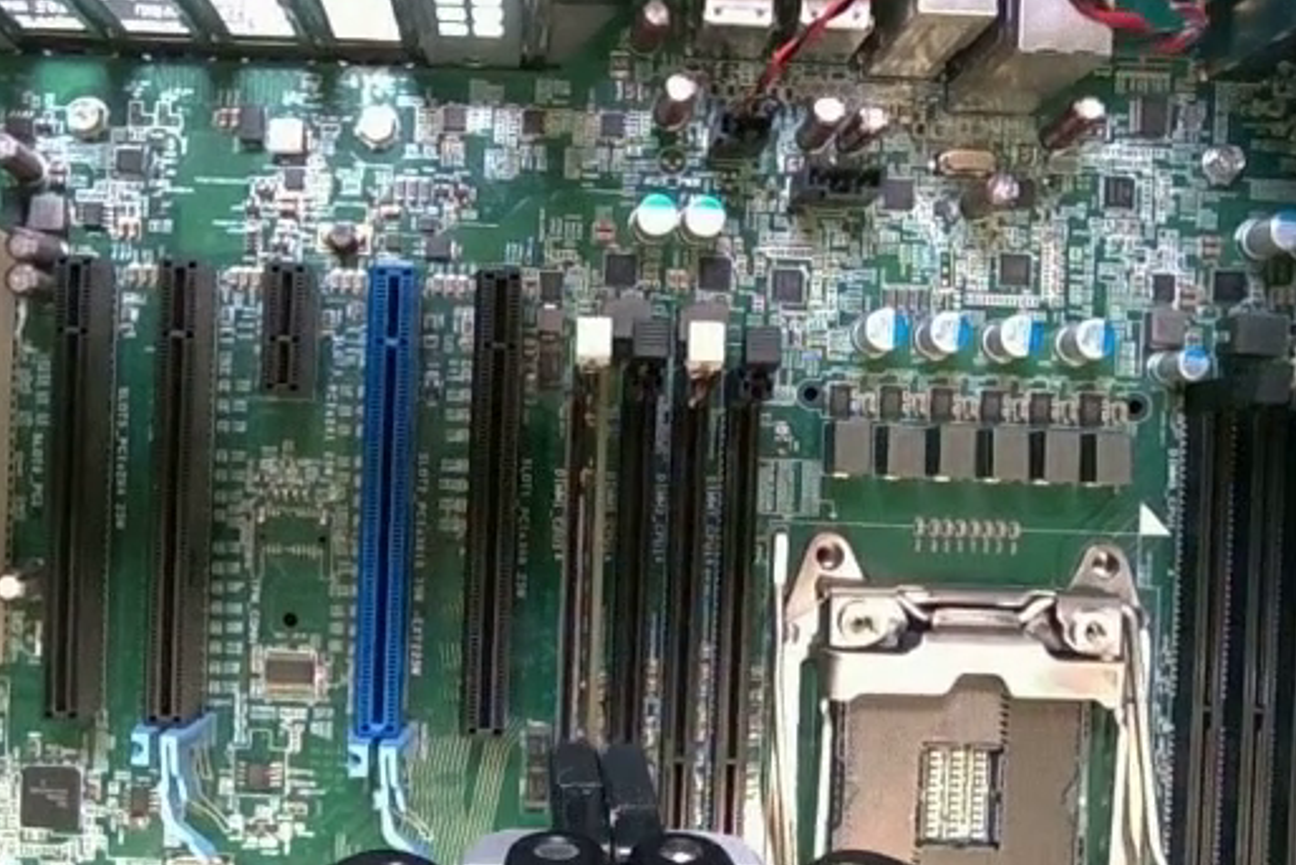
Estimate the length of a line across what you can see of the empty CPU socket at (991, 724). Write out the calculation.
Physical size ≈ 5.9 cm
Edges: (828, 717), (1117, 730)
Size in the image = √((1117 - 828)² + (730 - 717)²) = 289 px
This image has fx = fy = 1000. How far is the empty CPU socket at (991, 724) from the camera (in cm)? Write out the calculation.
Depth = focal length × physical size / size in the image = 1000 × 5.9 / 289 = 20.4 cm
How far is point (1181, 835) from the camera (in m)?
0.198
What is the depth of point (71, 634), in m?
0.189
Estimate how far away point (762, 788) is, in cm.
19.6
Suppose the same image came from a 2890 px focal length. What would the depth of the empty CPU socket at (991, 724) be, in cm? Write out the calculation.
Depth = focal length × physical size / size in the image = 2890 × 5.9 / 289 = 59.0 cm
